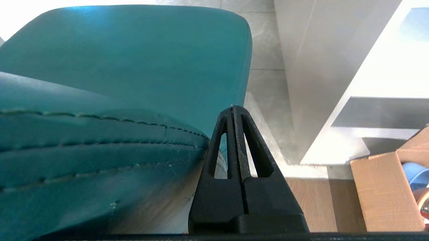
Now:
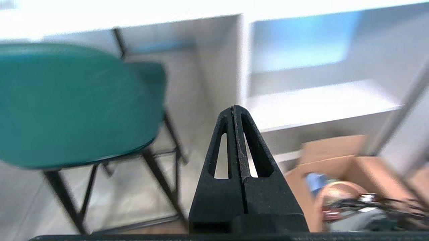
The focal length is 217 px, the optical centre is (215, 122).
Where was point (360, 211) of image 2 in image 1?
out of view
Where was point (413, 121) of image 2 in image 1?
out of view
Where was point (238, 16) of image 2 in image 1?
out of view
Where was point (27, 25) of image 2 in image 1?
out of view
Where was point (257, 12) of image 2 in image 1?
out of view
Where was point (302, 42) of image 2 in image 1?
out of view
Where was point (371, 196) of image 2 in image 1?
out of view
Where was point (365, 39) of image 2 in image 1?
out of view
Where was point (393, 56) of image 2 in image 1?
out of view
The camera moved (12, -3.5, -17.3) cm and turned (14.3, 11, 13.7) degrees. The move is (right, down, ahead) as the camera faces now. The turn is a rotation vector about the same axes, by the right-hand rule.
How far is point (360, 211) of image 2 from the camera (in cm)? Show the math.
In image 1: out of view, so can't triangulate
Depth by eye ≈ 73.2 cm
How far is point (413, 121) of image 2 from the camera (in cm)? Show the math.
In image 1: out of view, so can't triangulate
Depth by eye ≈ 73.6 cm
